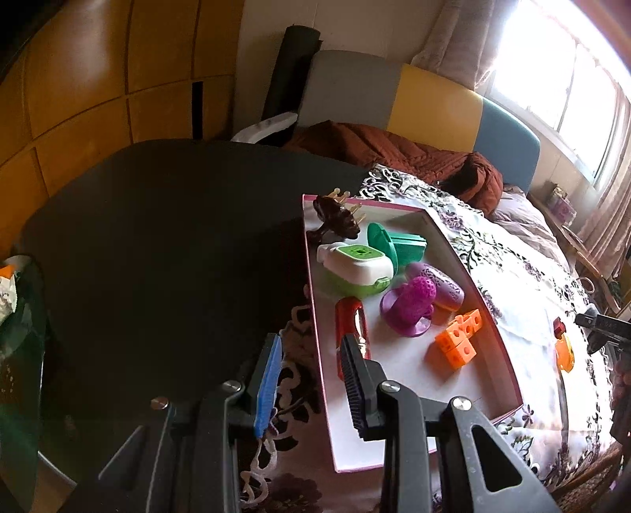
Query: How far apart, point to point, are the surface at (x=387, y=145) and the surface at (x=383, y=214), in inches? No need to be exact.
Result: 21 in
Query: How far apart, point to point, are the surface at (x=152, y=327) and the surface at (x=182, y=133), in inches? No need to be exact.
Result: 41 in
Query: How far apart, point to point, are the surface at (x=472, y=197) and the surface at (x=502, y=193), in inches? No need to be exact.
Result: 10 in
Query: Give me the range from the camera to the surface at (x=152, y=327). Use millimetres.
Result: 175 mm
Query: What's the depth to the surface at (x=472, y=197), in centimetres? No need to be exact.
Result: 59 cm
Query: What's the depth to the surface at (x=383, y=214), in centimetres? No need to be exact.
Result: 32 cm
